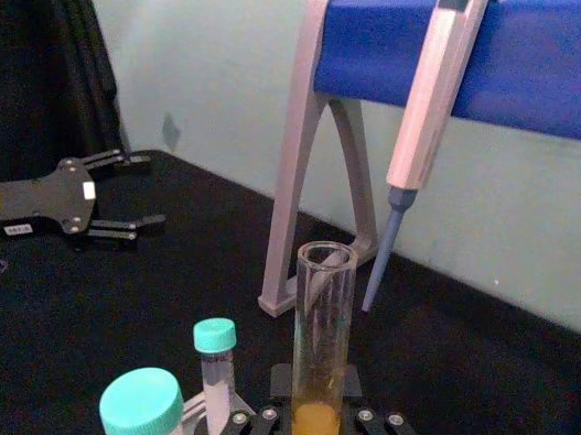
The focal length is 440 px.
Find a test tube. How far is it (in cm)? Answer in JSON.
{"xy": [320, 338], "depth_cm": 12.4}
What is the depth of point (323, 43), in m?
0.336
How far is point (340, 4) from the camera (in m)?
0.322
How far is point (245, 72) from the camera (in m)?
0.597
